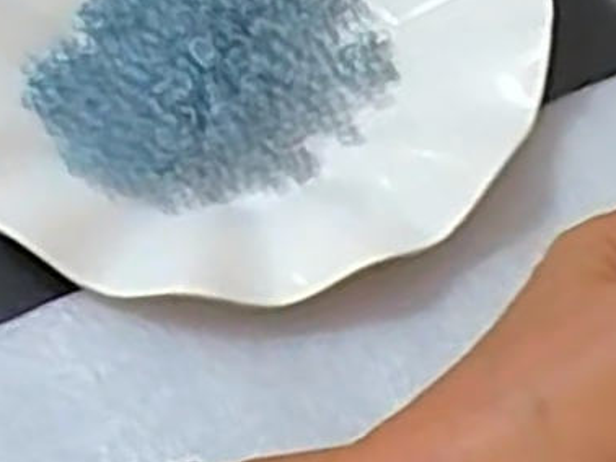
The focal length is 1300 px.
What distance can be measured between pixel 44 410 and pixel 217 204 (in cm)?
7.9

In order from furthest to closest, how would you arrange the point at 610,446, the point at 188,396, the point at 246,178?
the point at 246,178 → the point at 188,396 → the point at 610,446

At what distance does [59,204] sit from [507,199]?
5.06 inches

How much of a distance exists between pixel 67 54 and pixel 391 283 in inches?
5.08

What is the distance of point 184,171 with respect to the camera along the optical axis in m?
0.381

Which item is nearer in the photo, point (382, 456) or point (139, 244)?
point (382, 456)

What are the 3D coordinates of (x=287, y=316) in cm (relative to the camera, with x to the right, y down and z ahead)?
(-0.6, 2.3, 35.3)

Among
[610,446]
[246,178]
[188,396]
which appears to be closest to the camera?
[610,446]

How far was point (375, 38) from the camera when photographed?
41.2cm

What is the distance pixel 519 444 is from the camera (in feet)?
0.818

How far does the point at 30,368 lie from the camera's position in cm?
34.9

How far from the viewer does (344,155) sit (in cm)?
39.4

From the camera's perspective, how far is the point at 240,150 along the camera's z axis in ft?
1.262

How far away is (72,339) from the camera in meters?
0.353

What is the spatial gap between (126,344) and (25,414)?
32 mm

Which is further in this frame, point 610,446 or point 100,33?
point 100,33

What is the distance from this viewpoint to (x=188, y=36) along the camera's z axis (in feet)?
1.284

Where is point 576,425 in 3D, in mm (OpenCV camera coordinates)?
(51, 37, 249)

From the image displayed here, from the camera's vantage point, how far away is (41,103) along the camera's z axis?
394mm

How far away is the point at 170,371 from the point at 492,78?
0.424ft

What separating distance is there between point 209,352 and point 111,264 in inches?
1.65

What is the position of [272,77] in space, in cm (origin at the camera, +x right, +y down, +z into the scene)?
(-1.1, -4.7, 39.6)

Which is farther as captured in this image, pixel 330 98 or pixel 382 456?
pixel 330 98
